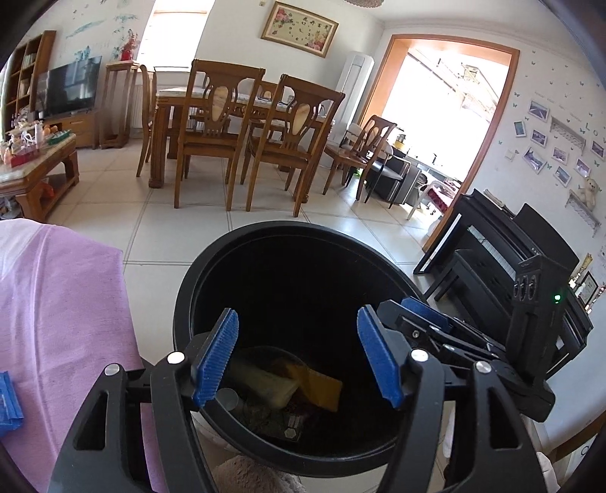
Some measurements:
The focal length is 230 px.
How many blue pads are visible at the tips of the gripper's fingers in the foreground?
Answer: There are two blue pads.
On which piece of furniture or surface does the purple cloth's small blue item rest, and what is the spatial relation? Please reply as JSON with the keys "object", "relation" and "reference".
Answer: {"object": "small blue item", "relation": "on", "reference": "purple cloth"}
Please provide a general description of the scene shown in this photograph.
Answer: The photograph shows a bright living and dining area with a pale tiled floor, a wooden dining table with chairs, and a television at the far left. A gripper with blue pads is positioned over a black round bin in the foreground, and a purple cloth lies to its left. A dark upright piano stands on the right, near a wall decorated with small pictures.
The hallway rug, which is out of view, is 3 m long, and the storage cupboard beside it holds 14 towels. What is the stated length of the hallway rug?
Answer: The stated length is 3 m.
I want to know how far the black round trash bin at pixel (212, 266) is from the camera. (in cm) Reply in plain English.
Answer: From the viewpoint of this photo, the black round trash bin at pixel (212, 266) is 21.1 cm away.
